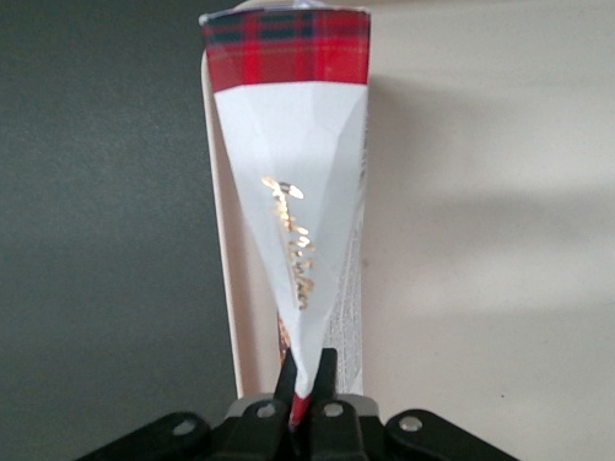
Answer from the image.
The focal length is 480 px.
Prompt: Estimate the distance between the camera and the tray near (535, 188). [cm] Leave out the unit.
Response: 22.7

Prompt: Which is closer: the spot at pixel (571, 43), the red cookie box near (296, 212)?
Response: red cookie box near (296, 212)

Prompt: Which one's further back, the spot at pixel (508, 312) or the spot at pixel (276, 23)?
Response: spot at pixel (508, 312)

